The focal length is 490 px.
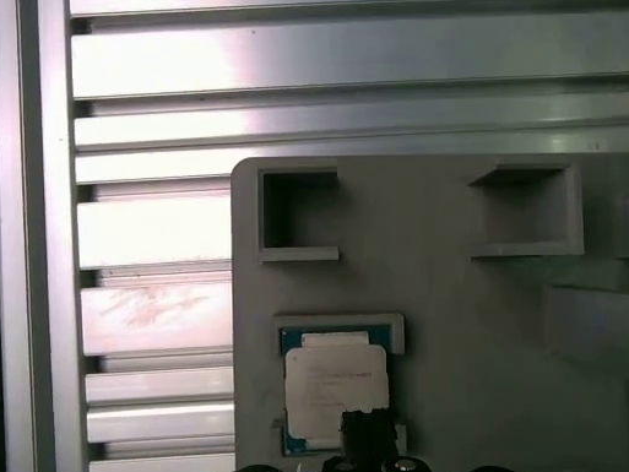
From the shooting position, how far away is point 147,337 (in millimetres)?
227

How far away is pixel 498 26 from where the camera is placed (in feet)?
0.752

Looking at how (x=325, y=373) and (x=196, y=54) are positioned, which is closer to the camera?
(x=325, y=373)

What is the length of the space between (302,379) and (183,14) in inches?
7.01

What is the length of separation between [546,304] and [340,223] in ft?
0.331

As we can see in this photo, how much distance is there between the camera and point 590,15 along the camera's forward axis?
0.750ft

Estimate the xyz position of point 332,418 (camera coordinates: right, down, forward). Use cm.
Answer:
(0.8, 7.6, 20.1)

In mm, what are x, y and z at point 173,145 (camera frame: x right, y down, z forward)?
(-66, -43, 232)

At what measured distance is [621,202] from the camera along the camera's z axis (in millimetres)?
216

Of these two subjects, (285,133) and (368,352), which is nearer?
(368,352)

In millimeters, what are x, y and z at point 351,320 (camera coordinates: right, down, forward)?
(16, 36, 207)

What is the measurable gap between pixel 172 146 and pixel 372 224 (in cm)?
10.1

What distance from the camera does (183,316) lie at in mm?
227

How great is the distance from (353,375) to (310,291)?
42 mm

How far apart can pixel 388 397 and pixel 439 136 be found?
121 mm

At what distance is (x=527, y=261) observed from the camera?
0.217 meters

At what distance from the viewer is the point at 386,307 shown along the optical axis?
21.8cm

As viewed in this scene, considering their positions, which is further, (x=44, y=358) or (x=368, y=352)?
(x=44, y=358)

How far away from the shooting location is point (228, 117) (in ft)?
0.758

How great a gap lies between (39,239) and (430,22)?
0.210 meters

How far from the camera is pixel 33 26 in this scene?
23.5cm
